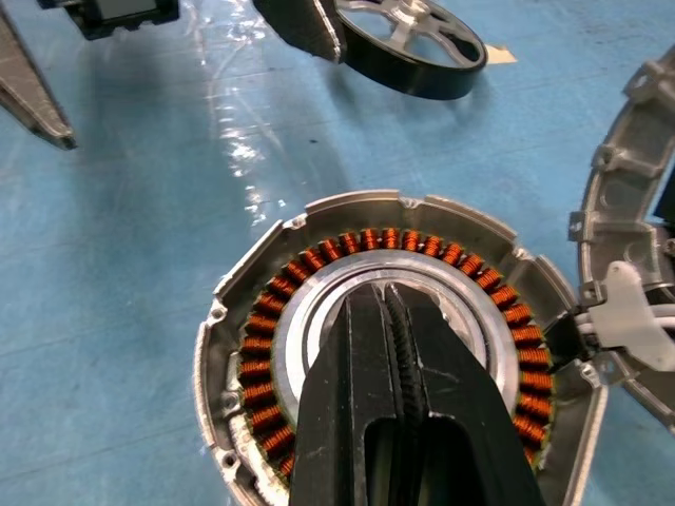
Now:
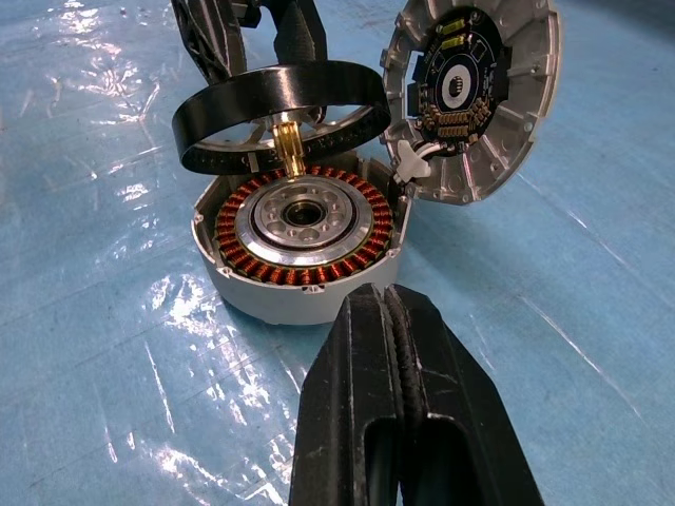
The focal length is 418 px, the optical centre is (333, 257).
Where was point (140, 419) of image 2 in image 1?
out of view
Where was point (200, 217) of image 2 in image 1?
[220, 308]
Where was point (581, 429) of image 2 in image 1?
out of view
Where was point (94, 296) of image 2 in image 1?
[70, 354]
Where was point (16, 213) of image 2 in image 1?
[23, 191]
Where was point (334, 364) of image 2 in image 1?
on the gripper
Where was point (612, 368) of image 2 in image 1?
out of view
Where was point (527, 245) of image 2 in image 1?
out of view
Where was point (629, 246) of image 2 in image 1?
out of view
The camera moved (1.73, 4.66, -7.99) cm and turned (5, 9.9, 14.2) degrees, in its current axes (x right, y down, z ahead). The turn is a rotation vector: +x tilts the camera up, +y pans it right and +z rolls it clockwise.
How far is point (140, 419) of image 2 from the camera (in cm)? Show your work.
Match in image 1: out of view, so can't triangulate
Depth: about 16.2 cm
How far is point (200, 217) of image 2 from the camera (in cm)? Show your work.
Match in image 1: (220, 308)
Lens distortion: small
With the camera's turn undone = (220, 308) rotated by (-5, -9.9, -14.2) degrees = (158, 388)
Parallax in y = 388 - 217 = 171 px
Pixels from centre = 388 - 257 = 131 px
Depth = (focal length * move down - pixels from centre * move ahead) / parallax = (418 * 4.66 - 131 * (-7.99)) / 171 = (1947.88 - (-1046.69)) / 171 = 2994.57 / 171 = 17.5 cm
